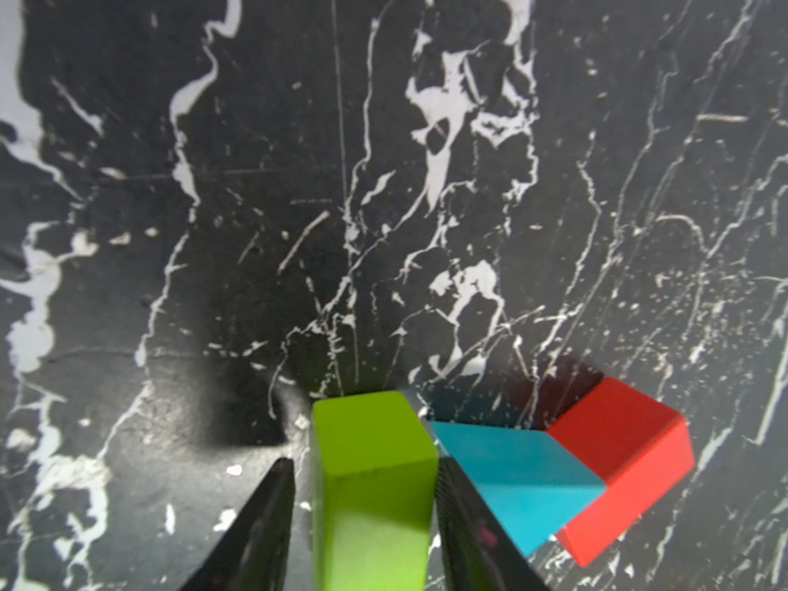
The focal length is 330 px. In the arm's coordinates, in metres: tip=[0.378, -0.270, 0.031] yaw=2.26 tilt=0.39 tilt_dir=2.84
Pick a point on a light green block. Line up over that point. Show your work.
Light green block: at (373, 486)
Going straight down, the gripper lands at: (366, 477)
Offset right in the image ≈ -0.002 m
Offset up in the image ≈ 0.011 m (measured in the arm's xy plane; from this camera angle, the point appears below the landing spot)
Image right, in the arm's axes = (cos(yaw), sin(yaw)) = (cos(2.26), sin(2.26)) = (-0.636, 0.772)
Image up, in the arm's axes = (-sin(yaw), cos(yaw)) = (-0.772, -0.636)
Move = offset right × image right + offset up × image up = -0.002 × (-0.636, 0.772) + 0.011 × (-0.772, -0.636) = (-0.007, -0.009) m
Target = tip + move = (0.378, -0.270) + (-0.007, -0.009) = (0.371, -0.279) m
Length of the move = √((-0.007)² + (-0.009)²) = 0.011 m
Already lined up (within 0.02 m)? 0.011 < 0.02, so yes
